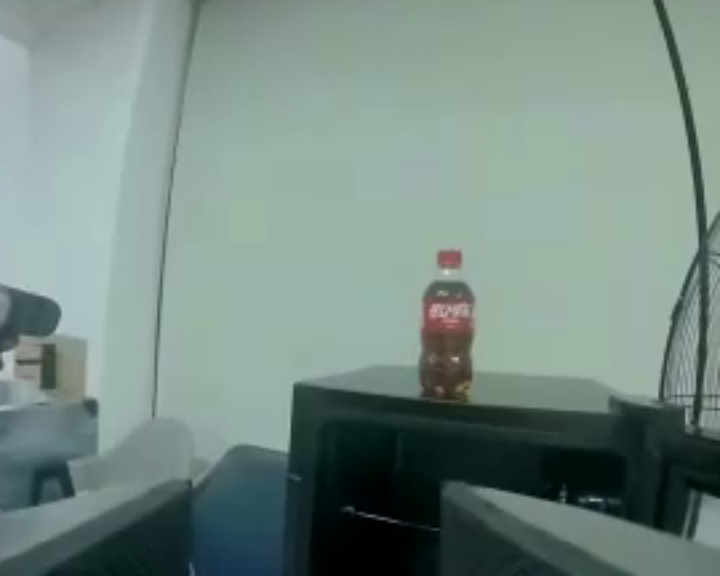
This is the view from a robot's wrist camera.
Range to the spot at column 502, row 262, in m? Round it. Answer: 1.01 meters
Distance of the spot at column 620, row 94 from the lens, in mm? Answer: 931 millimeters
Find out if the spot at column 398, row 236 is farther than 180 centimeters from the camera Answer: nope
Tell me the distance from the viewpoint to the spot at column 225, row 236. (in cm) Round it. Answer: 132 centimeters
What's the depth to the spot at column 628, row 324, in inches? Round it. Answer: 35 inches
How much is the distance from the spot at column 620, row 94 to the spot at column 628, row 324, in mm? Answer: 597 millimeters
